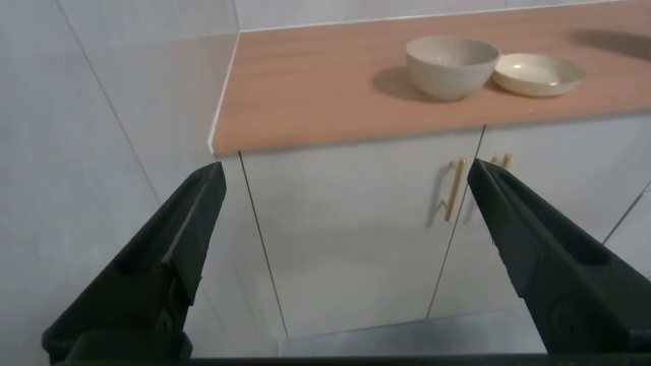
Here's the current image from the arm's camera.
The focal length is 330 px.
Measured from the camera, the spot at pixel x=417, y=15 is 84.8cm away.
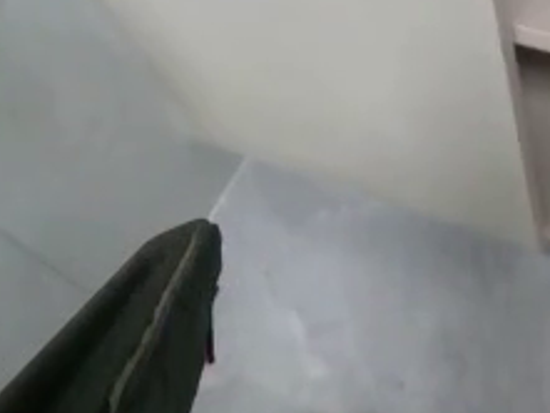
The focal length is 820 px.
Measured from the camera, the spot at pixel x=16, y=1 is 73.9cm away.
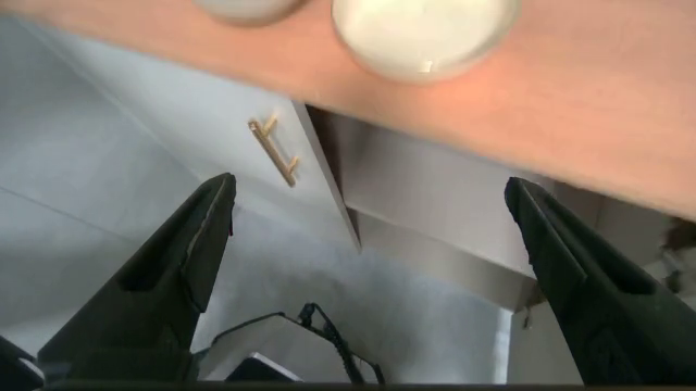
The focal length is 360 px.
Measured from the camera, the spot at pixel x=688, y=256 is 30.9cm away.
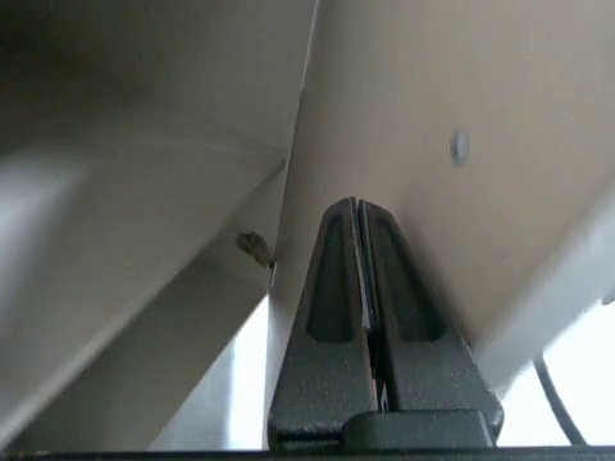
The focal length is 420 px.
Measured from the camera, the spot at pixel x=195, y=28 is 44.2cm away.
